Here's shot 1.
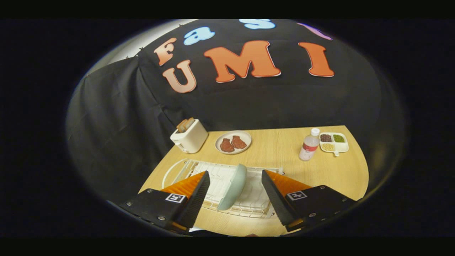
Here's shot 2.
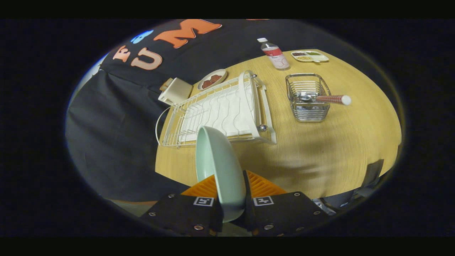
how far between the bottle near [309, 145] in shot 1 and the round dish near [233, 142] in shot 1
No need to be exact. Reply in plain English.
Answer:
Just about 0.37 m.
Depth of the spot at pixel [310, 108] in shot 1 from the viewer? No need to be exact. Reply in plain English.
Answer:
The spot at pixel [310, 108] in shot 1 sits about 0.50 m away.
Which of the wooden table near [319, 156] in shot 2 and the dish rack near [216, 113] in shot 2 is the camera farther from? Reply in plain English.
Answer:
The dish rack.
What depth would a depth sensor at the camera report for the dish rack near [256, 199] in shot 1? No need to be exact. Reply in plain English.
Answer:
Roughly 0.34 m.
